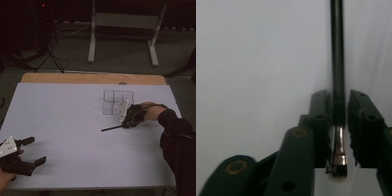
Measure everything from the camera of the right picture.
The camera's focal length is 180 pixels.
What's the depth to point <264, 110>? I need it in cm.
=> 10.9
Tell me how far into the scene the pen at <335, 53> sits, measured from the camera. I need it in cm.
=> 10.3
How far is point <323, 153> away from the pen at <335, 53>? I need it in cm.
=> 6.0
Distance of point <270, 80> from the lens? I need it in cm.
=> 10.7
